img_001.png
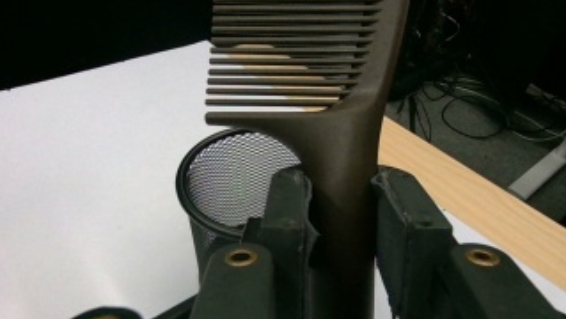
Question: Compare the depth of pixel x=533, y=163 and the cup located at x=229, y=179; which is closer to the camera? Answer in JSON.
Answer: {"estimate": "cup located at x=229, y=179"}

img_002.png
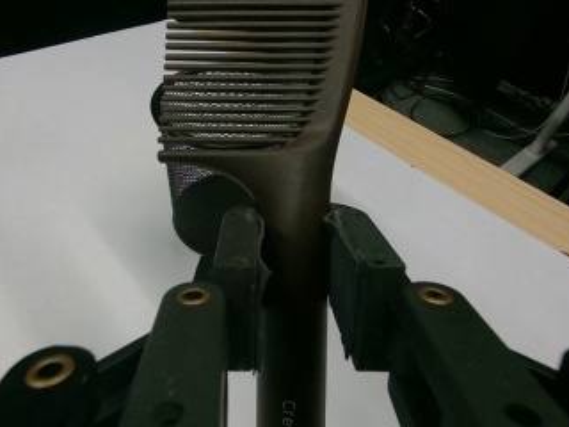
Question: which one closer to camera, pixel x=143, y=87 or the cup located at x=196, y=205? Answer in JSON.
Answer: {"estimate": "cup located at x=196, y=205"}

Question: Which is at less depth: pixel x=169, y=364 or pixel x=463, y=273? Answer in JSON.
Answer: {"estimate": "pixel x=169, y=364"}

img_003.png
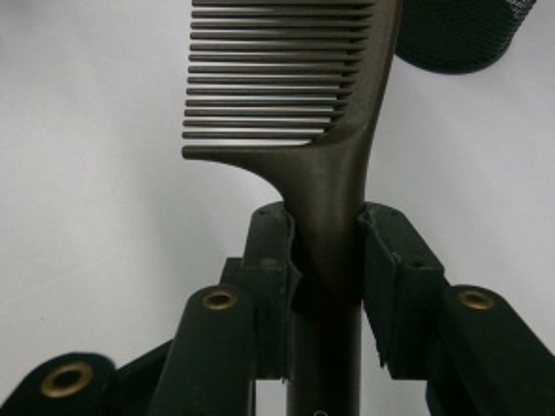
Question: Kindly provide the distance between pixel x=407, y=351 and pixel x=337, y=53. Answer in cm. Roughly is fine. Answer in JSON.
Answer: {"estimate_cm": 6}

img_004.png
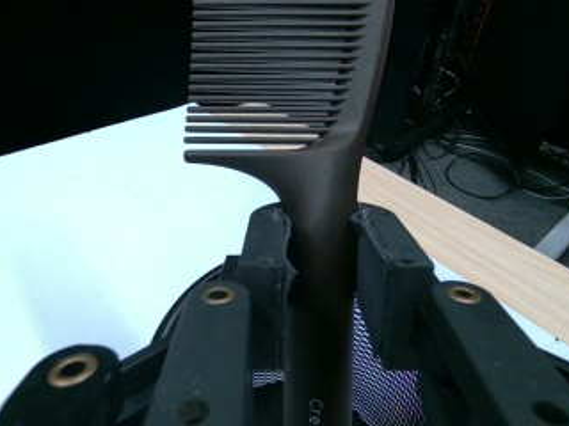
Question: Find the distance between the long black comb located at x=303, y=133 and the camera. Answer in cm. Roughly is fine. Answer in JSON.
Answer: {"estimate_cm": 10}

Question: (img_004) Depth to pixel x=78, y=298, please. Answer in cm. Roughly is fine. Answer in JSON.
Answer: {"estimate_cm": 23}

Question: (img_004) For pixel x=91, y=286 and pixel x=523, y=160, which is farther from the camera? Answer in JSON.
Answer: {"estimate": "pixel x=523, y=160"}

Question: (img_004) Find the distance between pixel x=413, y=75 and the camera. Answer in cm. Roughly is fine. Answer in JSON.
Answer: {"estimate_cm": 142}

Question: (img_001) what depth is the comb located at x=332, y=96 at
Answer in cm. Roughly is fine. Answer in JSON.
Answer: {"estimate_cm": 10}

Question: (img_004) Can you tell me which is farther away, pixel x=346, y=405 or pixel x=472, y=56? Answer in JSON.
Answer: {"estimate": "pixel x=472, y=56"}

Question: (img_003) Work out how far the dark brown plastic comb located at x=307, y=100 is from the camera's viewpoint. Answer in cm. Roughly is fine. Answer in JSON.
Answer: {"estimate_cm": 9}

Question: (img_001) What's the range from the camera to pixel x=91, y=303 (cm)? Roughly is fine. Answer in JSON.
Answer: {"estimate_cm": 26}

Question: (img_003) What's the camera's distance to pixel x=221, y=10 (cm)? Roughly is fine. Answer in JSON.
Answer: {"estimate_cm": 9}

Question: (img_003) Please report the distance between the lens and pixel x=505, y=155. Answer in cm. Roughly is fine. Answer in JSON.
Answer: {"estimate_cm": 20}

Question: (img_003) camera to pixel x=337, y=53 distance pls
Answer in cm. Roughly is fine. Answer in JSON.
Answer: {"estimate_cm": 9}

